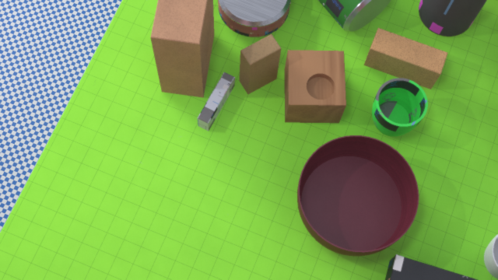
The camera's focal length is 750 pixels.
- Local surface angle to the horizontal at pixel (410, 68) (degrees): 89
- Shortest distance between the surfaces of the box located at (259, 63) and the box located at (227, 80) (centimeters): 0.7
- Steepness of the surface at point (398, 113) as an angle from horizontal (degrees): 0
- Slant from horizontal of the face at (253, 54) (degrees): 0
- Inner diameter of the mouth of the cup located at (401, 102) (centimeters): 5.0
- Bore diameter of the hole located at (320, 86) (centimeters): 3.1
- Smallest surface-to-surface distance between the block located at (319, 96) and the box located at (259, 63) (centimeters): 0.9
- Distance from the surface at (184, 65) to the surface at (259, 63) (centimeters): 7.9
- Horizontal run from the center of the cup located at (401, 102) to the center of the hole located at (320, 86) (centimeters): 8.8
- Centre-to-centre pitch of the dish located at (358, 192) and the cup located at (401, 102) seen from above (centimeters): 11.1
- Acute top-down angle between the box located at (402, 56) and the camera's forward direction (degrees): 73
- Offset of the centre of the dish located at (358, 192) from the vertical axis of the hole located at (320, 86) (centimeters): 12.2
